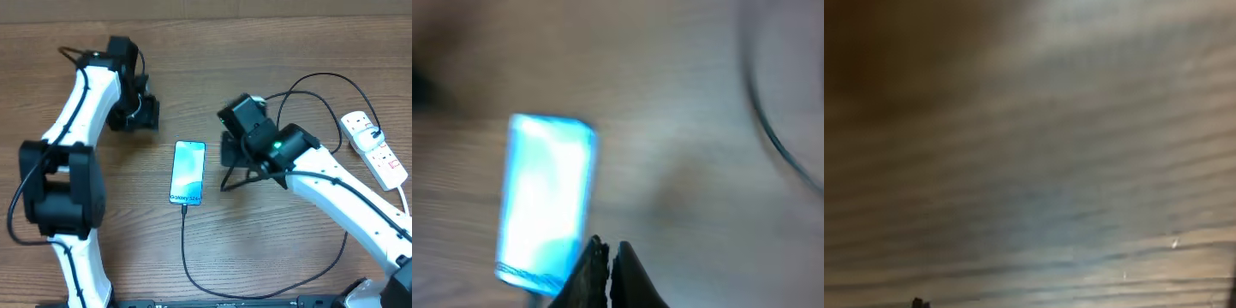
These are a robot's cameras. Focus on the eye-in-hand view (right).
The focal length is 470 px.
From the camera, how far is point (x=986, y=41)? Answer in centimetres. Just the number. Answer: 12.6
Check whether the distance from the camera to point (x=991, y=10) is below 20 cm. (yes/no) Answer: yes
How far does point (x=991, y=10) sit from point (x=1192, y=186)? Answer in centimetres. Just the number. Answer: 8.0
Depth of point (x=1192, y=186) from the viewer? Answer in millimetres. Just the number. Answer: 146
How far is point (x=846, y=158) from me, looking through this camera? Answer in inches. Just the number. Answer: 5.4
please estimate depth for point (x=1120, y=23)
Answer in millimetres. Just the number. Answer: 125
